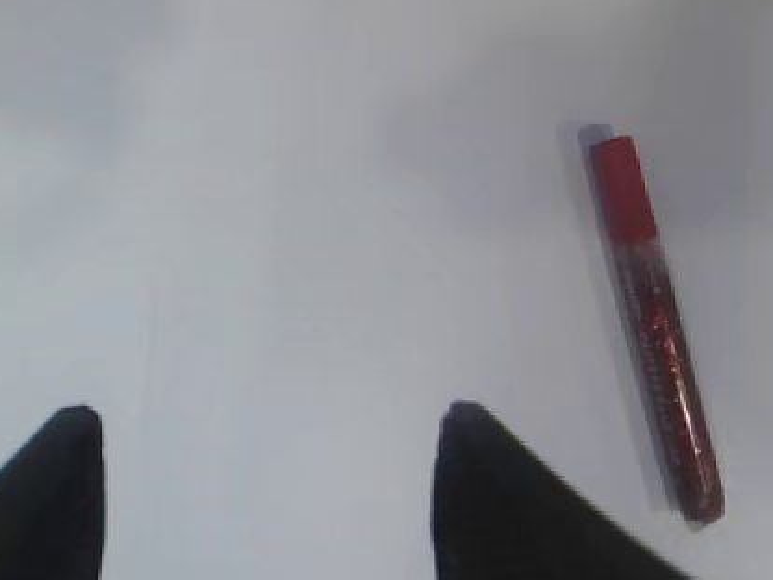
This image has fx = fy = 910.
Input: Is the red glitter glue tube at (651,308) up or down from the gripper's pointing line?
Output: down
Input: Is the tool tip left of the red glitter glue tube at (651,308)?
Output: yes
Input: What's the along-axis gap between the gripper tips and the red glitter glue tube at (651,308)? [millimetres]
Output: 155
